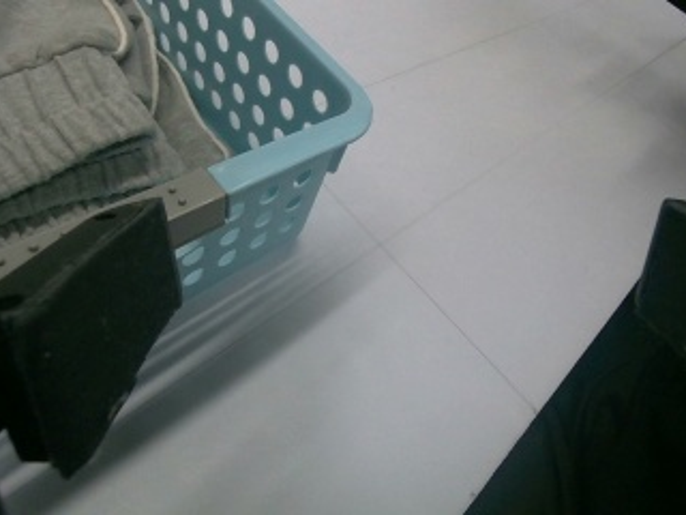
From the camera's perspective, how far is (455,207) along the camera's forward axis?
0.26m

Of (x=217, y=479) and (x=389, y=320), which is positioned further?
(x=389, y=320)

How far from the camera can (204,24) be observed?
20.6cm

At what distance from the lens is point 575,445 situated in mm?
270

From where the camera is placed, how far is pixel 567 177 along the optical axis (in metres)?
0.30

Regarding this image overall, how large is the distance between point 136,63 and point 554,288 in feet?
0.76

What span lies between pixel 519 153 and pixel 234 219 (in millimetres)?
215

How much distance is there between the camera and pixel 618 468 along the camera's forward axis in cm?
25.6

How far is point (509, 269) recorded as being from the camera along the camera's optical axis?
245 mm

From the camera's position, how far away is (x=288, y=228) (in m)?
0.20

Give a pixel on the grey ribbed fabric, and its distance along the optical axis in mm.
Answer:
(22, 129), 164 mm

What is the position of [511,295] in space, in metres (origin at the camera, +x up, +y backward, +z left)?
(-0.020, -0.237, -0.088)

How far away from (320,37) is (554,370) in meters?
0.25

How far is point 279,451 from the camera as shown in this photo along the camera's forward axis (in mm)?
172

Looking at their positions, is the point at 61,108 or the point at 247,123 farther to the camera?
the point at 247,123

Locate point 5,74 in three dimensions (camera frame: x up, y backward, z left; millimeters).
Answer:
(63, -170, 116)

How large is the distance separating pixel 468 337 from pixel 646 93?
1.070ft

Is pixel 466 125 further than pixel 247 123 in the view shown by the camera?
Yes
